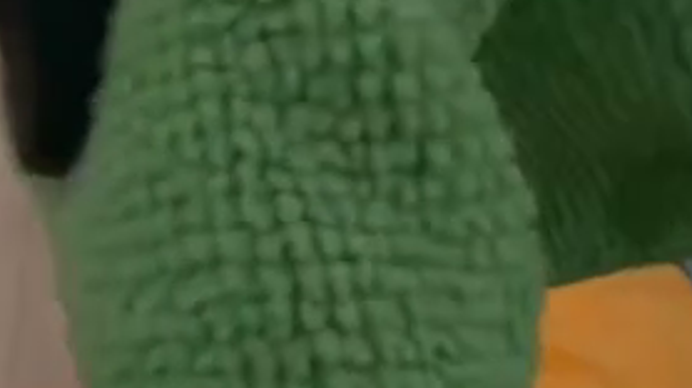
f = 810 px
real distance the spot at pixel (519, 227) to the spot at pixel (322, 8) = 1 inch.
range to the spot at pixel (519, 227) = 3 inches.
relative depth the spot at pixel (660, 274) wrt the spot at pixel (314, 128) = 21 inches.
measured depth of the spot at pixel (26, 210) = 17 inches.
